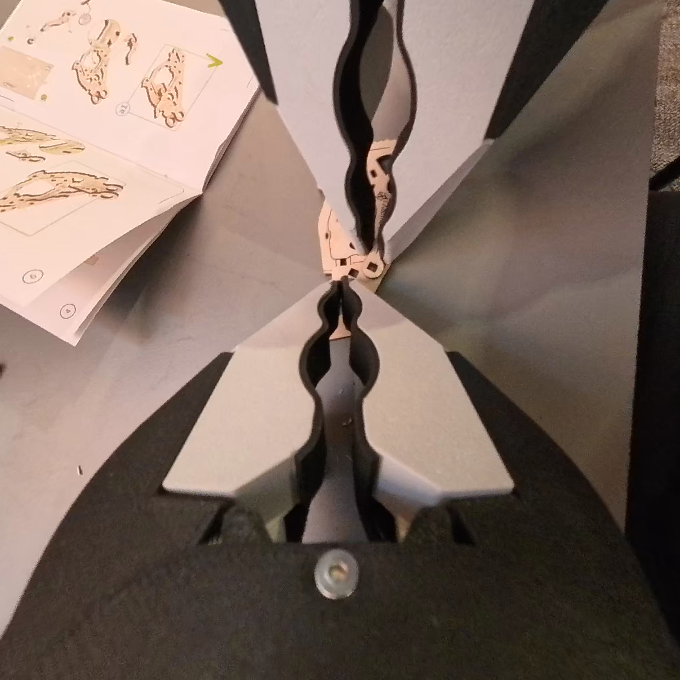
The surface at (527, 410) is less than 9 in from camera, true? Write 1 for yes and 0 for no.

1

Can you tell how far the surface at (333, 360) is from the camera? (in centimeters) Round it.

15 cm.

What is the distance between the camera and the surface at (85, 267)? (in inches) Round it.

6 in.

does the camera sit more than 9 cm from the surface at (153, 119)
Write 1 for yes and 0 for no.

1

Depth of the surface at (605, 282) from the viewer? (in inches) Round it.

6 in.

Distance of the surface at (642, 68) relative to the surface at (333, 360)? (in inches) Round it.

7 in.

